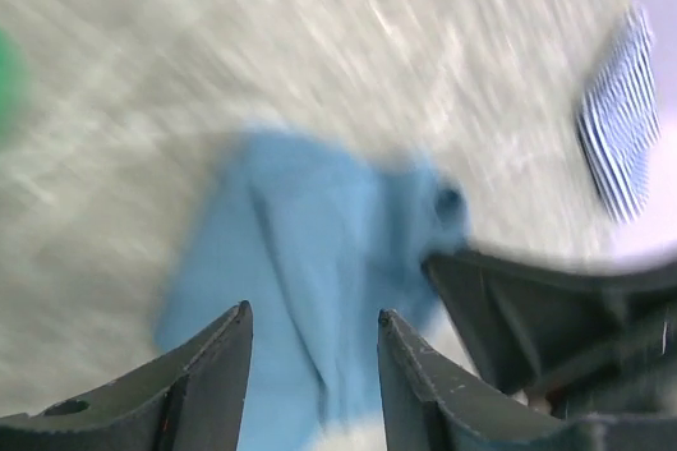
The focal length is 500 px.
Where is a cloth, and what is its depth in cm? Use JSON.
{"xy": [618, 124], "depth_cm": 59.2}
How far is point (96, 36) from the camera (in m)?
0.225
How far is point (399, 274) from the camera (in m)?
0.336
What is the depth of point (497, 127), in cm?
46.4
